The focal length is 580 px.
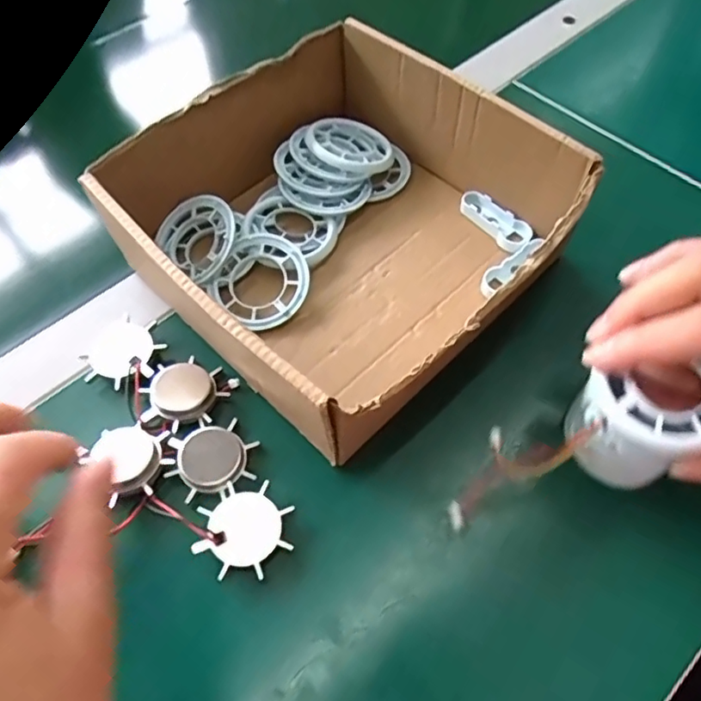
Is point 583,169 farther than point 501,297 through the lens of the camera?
Yes

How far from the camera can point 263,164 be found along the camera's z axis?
0.387 metres

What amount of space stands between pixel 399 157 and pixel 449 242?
0.075 m

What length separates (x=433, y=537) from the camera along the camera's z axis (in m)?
0.270

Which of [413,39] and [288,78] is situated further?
[413,39]

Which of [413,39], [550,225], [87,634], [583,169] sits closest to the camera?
[87,634]

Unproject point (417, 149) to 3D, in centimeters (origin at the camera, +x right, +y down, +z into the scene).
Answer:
(4.4, -13.1, 37.9)

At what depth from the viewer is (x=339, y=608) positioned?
0.251m

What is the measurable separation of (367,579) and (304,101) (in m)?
0.293

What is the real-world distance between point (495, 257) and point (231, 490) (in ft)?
0.673

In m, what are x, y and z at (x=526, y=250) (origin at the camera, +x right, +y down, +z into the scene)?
(0.104, -0.059, 0.344)

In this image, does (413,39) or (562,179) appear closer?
(562,179)

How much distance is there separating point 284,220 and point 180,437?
0.150 meters

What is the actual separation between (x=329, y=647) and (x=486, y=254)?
234 mm

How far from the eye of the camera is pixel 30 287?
0.349 meters

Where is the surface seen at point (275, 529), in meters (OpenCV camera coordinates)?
(-0.034, 0.081, 0.259)

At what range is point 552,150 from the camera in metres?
0.302

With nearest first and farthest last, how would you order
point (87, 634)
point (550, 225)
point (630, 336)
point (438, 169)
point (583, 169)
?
point (87, 634) < point (630, 336) < point (583, 169) < point (550, 225) < point (438, 169)

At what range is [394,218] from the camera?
0.367 m

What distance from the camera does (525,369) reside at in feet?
1.082

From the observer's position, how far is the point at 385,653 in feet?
0.815

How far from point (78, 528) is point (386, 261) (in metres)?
0.226

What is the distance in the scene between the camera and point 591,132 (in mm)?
415
